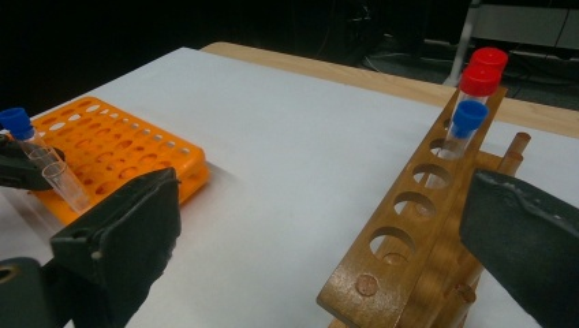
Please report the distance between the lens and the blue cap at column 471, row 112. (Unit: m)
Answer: 0.175 metres.
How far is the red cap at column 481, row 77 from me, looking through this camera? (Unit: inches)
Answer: 7.1 inches.
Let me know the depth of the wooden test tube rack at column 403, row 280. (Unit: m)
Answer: 0.138 metres.
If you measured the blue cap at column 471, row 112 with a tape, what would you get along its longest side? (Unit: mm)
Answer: 22 millimetres.
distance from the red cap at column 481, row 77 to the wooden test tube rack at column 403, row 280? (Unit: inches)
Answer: 5.2 inches.
